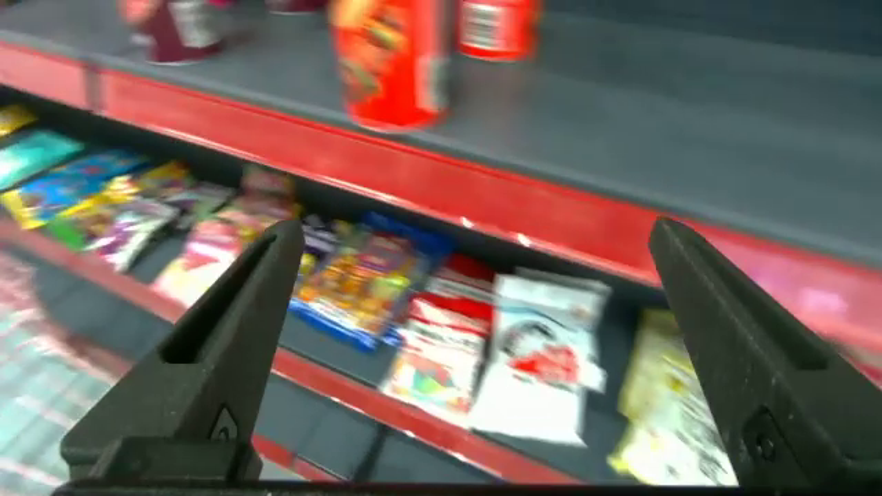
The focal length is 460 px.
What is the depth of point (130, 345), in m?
1.122
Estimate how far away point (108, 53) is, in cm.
39.9
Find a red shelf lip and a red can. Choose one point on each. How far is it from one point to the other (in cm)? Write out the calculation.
Red shelf lip: at (596, 228), depth ≈ 26.6 cm
Red can: at (498, 21), depth ≈ 36.4 cm
Gap across the image ≈ 17.8 cm
Depth gap = 36.4 − 26.6 = 9.8 cm
Total distance = √(gap across the image² + depth gap²) = √(17.8² + 9.8²) = 20.3 cm
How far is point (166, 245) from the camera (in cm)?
82.0
